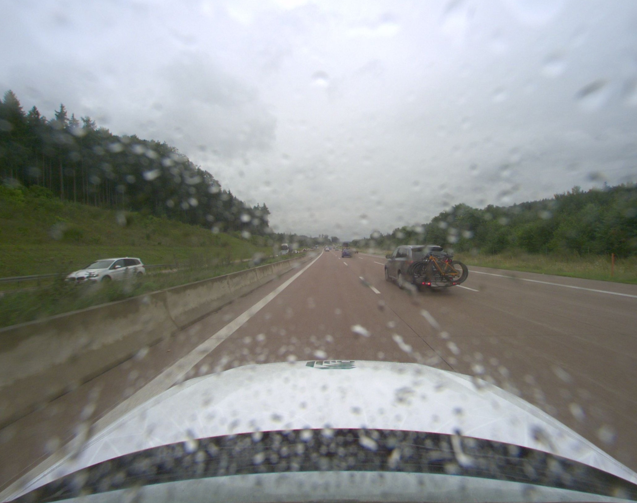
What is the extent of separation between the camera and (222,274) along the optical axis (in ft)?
30.3

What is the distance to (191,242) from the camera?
7408 centimetres

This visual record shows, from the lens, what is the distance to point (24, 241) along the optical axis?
32.7 meters

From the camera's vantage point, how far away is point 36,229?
36.6 meters

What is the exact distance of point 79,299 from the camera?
421cm

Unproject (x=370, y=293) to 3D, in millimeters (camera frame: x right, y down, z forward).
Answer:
(1730, 1375, 9857)

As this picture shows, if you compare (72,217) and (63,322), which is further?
(72,217)

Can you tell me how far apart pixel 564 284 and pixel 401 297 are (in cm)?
762

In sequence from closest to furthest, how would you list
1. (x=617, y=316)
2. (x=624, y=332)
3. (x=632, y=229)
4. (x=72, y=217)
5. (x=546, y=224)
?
(x=624, y=332)
(x=617, y=316)
(x=632, y=229)
(x=546, y=224)
(x=72, y=217)

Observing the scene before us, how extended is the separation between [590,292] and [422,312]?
7006 mm

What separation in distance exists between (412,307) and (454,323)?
5.48 ft

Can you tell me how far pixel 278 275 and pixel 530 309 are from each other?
1211 centimetres

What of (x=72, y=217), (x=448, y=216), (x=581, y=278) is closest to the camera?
(x=581, y=278)

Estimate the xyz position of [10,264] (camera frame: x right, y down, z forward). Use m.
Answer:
(-26.91, 1.13, 26.93)

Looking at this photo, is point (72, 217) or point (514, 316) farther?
point (72, 217)

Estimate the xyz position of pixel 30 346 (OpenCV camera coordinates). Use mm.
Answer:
(-2977, 969, 3188)

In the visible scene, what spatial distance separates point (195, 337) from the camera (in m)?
5.31

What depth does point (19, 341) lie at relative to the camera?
122 inches

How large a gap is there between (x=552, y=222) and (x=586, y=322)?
39.0m

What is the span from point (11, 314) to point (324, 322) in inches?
180

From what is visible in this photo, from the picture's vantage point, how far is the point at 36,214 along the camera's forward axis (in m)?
42.2

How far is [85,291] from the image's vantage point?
459 cm

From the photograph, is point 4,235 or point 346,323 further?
point 4,235
